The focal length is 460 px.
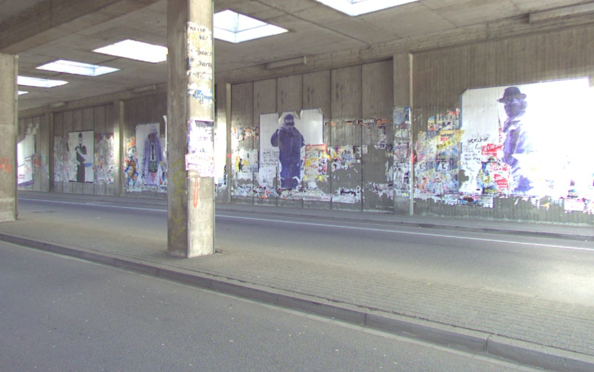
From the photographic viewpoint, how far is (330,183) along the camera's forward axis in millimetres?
14962

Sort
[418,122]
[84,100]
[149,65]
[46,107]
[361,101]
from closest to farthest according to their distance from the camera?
[418,122] → [361,101] → [149,65] → [84,100] → [46,107]

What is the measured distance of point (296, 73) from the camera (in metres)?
15.4

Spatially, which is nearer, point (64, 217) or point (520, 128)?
point (520, 128)

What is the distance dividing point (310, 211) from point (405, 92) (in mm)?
4609

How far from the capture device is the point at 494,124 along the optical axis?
12.1 m

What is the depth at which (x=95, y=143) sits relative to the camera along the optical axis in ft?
74.9

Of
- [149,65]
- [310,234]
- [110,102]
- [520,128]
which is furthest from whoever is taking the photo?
[110,102]

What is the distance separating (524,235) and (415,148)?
3.67 metres

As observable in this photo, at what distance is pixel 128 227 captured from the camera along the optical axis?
11.1 metres

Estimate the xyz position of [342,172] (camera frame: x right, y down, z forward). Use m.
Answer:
(1.39, -0.43, 14.72)

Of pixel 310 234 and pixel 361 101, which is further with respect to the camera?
pixel 361 101

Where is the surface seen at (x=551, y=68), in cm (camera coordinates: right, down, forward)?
(593, -269, 1130)

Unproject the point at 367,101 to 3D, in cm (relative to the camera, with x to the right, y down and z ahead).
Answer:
(210, -250, 1409)

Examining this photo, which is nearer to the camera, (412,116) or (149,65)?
(412,116)

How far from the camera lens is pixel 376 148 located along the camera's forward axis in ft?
45.9

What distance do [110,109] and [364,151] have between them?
1394cm

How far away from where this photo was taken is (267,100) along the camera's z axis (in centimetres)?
1629

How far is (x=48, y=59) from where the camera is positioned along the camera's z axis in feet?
45.6

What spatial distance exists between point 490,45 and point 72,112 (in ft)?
69.0

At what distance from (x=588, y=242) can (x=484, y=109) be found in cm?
402

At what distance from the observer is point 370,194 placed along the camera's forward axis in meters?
14.2

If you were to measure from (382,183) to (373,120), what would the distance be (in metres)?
1.86
